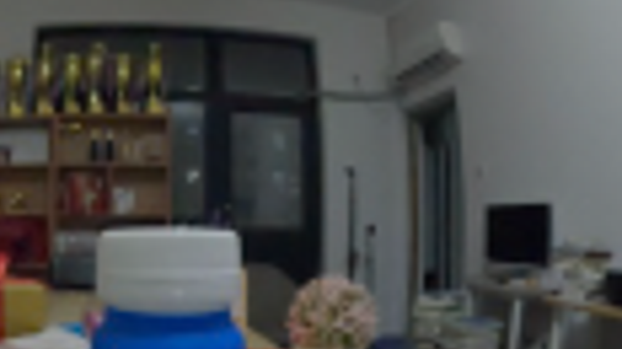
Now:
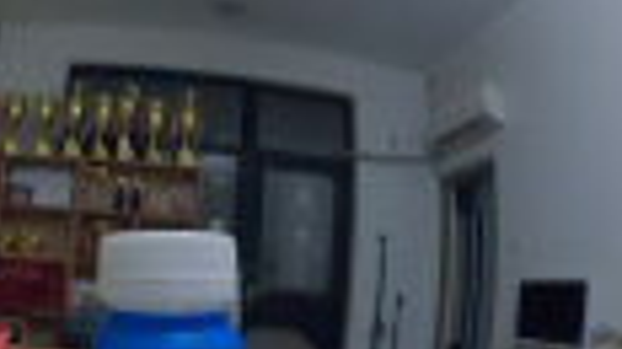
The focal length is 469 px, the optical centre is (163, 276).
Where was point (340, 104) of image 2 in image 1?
[302, 46]
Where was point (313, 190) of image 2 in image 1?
[285, 133]
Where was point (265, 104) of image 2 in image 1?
[228, 51]
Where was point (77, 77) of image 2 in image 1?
[44, 39]
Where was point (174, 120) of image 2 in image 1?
[141, 73]
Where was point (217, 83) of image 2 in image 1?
[179, 34]
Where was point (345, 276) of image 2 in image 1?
[317, 210]
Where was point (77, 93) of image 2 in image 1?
[45, 55]
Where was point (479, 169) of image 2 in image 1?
[442, 102]
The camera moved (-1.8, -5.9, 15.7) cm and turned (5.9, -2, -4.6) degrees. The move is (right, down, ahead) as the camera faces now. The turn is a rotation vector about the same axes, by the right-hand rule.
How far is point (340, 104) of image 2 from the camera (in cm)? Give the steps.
Match in image 1: (302, 46)
Lens distortion: too large to triangulate
Depth by eye: about 358.3 cm
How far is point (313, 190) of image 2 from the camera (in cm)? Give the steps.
Match in image 1: (285, 133)
Lens distortion: too large to triangulate
Depth by eye: about 356.9 cm
